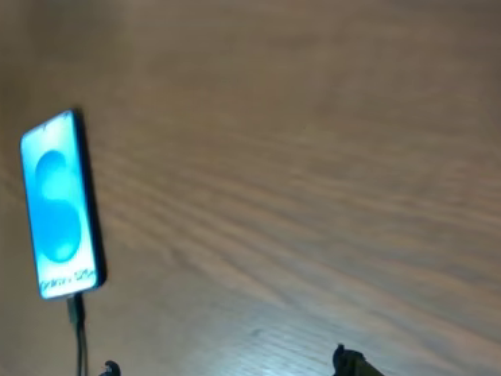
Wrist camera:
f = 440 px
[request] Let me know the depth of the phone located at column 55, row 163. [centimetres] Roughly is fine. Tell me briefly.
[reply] The phone located at column 55, row 163 appears at a camera distance of 38cm.
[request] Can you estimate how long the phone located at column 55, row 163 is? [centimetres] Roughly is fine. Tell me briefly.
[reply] Taking its longest dimension, the phone located at column 55, row 163 measures about 16cm.
